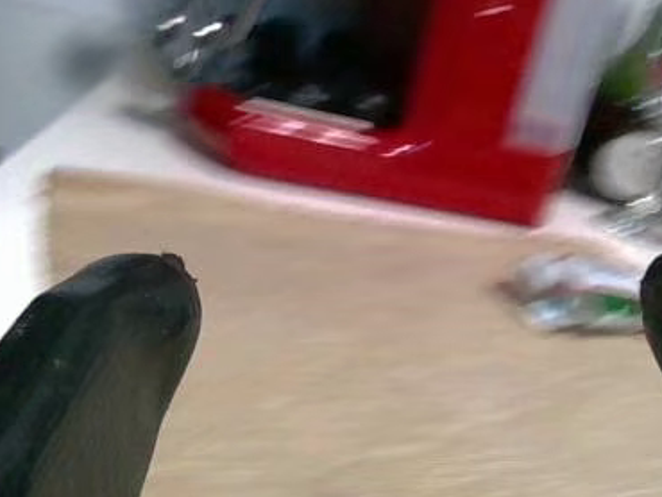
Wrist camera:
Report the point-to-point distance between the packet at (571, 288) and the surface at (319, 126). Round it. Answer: 0.19 m
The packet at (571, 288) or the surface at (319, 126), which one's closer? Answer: The packet at (571, 288)
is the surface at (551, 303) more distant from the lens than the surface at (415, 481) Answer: Yes
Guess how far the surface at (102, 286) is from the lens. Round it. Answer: 0.08 m
